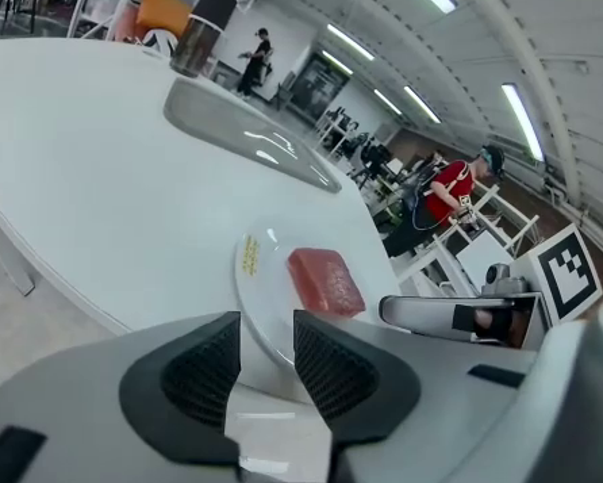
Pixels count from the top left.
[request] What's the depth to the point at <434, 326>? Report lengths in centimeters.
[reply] It's about 15.1 centimetres away.
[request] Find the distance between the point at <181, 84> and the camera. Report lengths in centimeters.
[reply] The point at <181, 84> sits about 27.9 centimetres away.
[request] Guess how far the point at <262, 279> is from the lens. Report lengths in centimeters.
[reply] About 14.6 centimetres.
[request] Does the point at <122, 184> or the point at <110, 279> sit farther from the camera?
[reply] The point at <122, 184>, by depth.
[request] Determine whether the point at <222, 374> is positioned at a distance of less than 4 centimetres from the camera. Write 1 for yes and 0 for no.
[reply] 0
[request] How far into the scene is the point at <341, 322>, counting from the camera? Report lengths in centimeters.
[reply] The depth is 10.2 centimetres.
